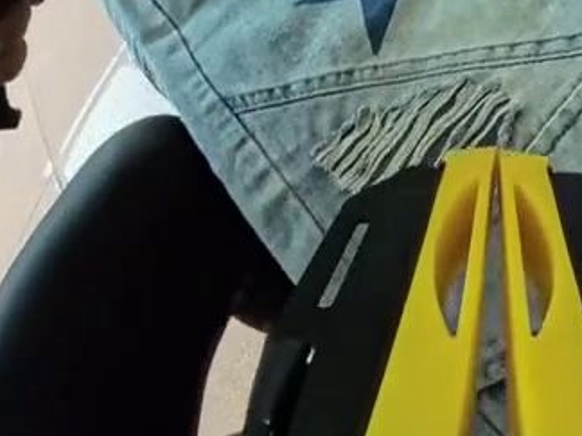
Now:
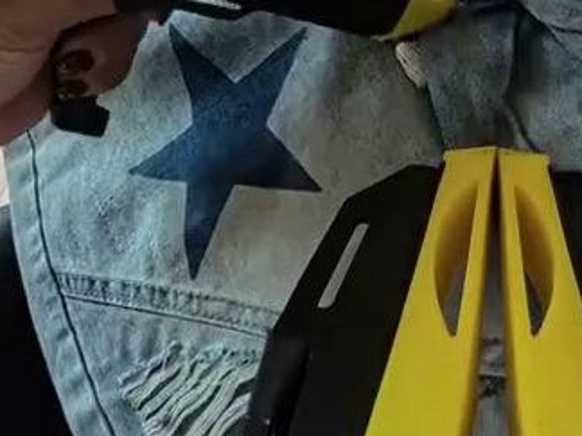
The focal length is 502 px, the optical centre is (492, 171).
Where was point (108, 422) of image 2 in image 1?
[299, 195]
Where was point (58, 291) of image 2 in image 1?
[231, 111]
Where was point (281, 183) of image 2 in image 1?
out of view
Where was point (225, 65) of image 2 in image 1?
out of view
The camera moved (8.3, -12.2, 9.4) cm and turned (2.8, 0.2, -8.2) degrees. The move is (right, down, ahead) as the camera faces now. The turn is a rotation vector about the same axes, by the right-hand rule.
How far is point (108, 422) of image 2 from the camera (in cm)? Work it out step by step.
Same point in image 1: (299, 195)
Lens distortion: too large to triangulate
Depth ≈ 20.2 cm
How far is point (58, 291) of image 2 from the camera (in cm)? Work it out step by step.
Same point in image 1: (231, 111)
Lens distortion: too large to triangulate
Depth ≈ 22.9 cm
